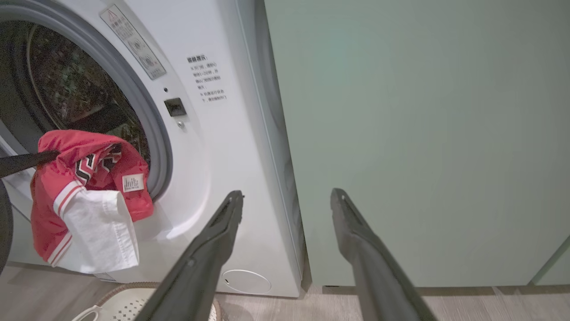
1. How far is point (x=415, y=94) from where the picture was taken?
Point (x=415, y=94) sits about 22 centimeters away.
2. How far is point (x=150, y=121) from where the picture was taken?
Point (x=150, y=121) sits about 29 centimeters away.
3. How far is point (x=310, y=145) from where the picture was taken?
Point (x=310, y=145) sits about 27 centimeters away.
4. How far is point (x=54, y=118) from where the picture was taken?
Point (x=54, y=118) sits about 42 centimeters away.
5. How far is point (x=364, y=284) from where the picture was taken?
Point (x=364, y=284) sits about 7 centimeters away.
